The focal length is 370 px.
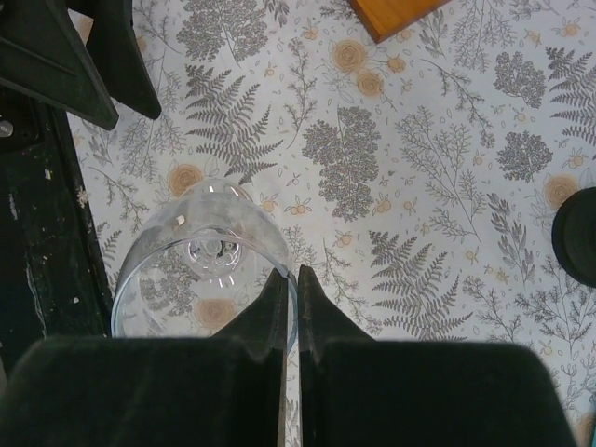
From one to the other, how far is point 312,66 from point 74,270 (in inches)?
14.14

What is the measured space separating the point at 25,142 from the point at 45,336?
223mm

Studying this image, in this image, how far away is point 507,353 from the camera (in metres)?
0.03

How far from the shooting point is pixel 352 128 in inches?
16.45

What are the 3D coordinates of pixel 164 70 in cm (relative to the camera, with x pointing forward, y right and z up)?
(42.4, -15.7, 18.4)

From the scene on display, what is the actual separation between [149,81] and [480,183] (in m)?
0.36

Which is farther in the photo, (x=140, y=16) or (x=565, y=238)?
(x=140, y=16)

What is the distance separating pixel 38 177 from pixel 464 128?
0.49 m

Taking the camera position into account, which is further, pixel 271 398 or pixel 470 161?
pixel 470 161

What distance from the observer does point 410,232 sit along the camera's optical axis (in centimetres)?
41.0

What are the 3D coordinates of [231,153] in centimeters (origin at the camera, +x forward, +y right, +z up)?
(41.7, -7.6, 8.5)

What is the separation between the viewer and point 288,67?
0.42m

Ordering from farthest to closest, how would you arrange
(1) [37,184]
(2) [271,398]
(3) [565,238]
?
(1) [37,184] → (3) [565,238] → (2) [271,398]

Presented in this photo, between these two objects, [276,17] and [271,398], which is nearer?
[271,398]

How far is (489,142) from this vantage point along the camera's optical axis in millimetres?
416

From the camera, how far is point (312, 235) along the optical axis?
1.346ft

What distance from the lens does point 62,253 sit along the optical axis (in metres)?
0.41

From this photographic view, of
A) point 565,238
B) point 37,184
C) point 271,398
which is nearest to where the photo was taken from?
point 271,398

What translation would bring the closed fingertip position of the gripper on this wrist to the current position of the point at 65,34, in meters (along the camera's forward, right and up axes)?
(0.067, -0.138, 0.134)

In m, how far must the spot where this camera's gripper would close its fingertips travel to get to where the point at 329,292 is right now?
0.27

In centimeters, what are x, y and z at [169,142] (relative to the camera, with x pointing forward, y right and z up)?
(41.8, -14.8, 9.7)

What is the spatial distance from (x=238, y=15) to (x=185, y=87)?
0.11 m

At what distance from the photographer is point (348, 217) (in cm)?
41.1

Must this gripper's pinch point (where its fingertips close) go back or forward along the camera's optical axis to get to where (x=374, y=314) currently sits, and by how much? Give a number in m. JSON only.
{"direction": "forward", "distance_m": 0.255}

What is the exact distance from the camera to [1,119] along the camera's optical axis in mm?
417

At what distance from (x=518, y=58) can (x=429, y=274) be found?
27.3cm

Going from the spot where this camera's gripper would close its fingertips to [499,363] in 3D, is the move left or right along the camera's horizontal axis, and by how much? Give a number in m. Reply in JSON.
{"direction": "right", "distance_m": 0.019}
